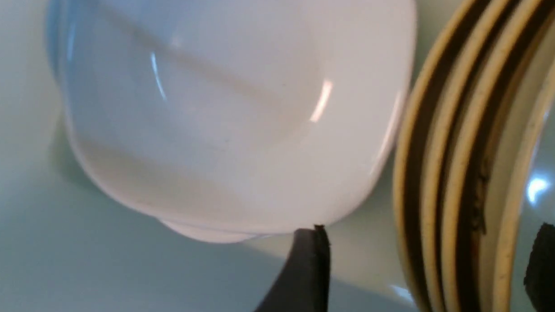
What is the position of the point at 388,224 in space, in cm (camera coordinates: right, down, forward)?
(6.7, 4.2, 24.8)

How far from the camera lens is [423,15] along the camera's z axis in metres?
0.22

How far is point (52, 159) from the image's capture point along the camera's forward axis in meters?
0.20

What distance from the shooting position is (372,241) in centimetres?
24.9

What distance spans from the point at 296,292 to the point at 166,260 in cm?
15.5

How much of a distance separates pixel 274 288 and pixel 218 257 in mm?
149

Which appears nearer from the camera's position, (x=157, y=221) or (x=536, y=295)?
(x=536, y=295)

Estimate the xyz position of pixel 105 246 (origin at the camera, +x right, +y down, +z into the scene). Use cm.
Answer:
(-9.2, 4.8, 21.7)

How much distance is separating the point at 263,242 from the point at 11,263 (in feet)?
0.43

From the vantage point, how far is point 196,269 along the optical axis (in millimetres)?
228

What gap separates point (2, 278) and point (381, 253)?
0.690 feet

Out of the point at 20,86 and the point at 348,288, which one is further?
the point at 348,288

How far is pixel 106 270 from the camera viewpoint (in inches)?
8.63

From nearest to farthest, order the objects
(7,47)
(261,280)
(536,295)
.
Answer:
1. (536,295)
2. (7,47)
3. (261,280)

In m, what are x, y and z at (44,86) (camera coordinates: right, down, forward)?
(-0.111, -0.033, 0.195)

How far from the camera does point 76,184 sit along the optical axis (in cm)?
20.8

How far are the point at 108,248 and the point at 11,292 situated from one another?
0.177ft

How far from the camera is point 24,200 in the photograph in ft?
0.68

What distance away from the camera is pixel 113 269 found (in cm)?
22.0

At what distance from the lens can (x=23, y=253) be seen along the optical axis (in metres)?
0.21

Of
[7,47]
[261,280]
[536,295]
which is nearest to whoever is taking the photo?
[536,295]
